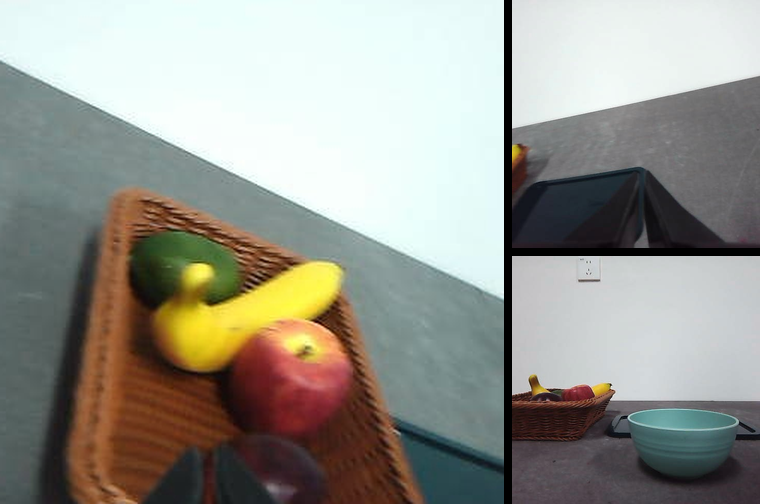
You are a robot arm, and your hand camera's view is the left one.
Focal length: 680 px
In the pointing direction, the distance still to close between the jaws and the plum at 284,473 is 16.8 centimeters.
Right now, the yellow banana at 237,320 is 30.9 centimeters from the gripper tips.
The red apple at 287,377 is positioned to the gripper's right.
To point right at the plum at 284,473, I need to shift 3.5 centimeters right and 11.6 centimeters down.
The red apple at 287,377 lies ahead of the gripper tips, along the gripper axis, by 24.1 centimeters.
